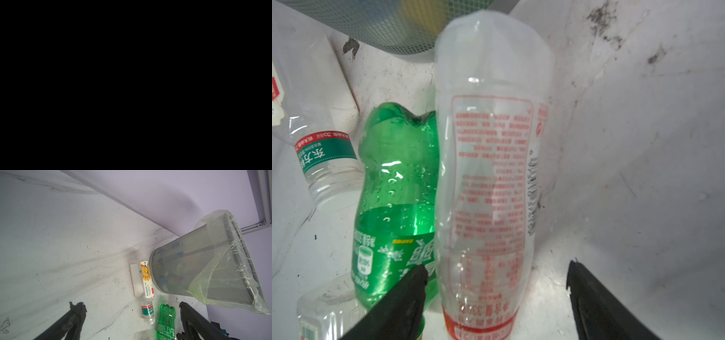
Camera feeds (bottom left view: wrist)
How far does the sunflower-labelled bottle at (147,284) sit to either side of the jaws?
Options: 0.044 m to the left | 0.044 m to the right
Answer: 0.044 m to the right
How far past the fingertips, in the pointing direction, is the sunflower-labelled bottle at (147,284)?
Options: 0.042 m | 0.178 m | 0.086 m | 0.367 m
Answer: 0.178 m
